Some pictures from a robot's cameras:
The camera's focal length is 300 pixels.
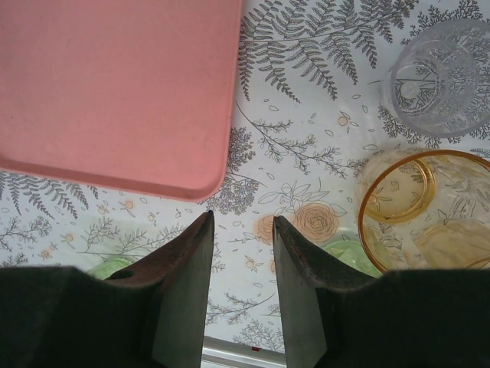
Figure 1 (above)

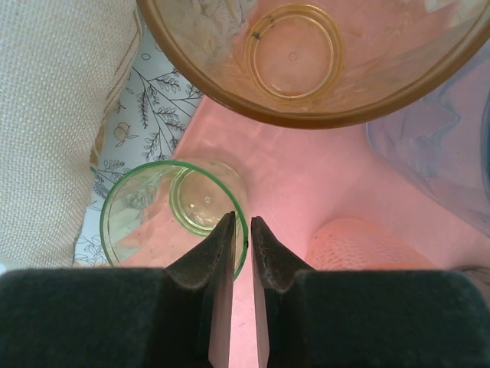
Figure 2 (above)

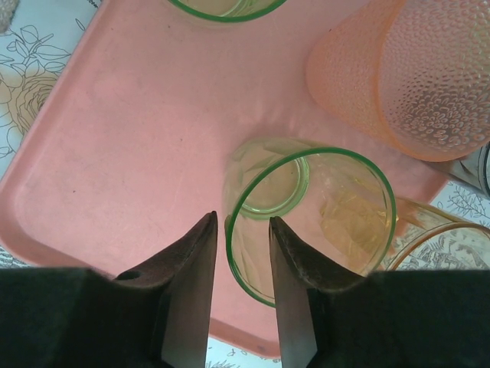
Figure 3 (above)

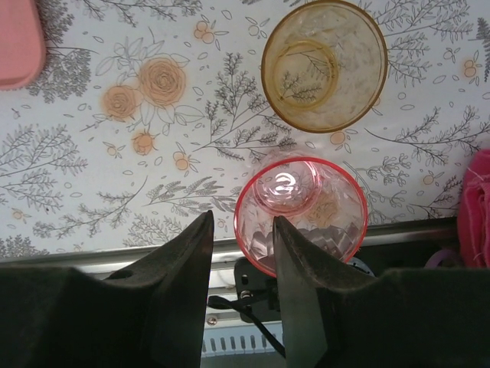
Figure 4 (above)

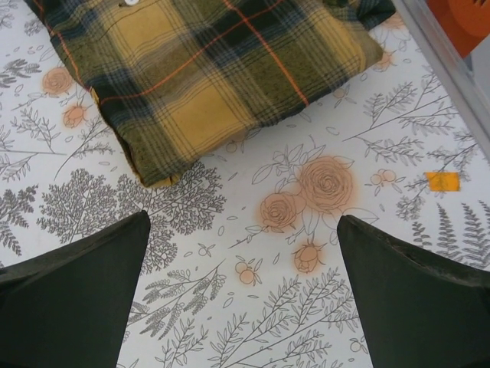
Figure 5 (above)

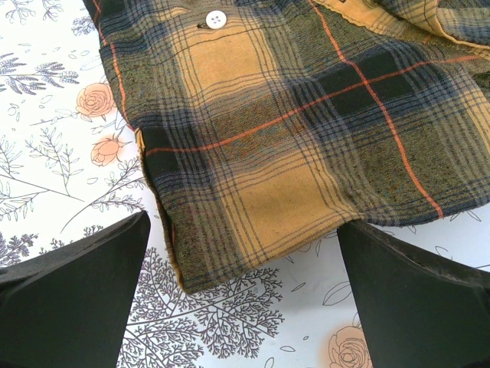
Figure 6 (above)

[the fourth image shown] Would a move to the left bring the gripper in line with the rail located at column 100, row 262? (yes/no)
Yes.

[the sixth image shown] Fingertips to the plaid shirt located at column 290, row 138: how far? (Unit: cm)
About 5.0 cm.

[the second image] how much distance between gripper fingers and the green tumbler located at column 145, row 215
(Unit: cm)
About 6.2 cm.

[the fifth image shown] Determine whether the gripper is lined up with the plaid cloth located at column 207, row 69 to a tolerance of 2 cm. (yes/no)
No.

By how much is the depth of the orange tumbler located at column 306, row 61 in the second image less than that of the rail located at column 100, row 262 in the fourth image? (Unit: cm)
11.0 cm.

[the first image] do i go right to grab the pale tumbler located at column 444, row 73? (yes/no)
Yes.

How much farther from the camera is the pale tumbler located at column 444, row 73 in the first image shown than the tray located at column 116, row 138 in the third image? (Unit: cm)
3.4 cm.

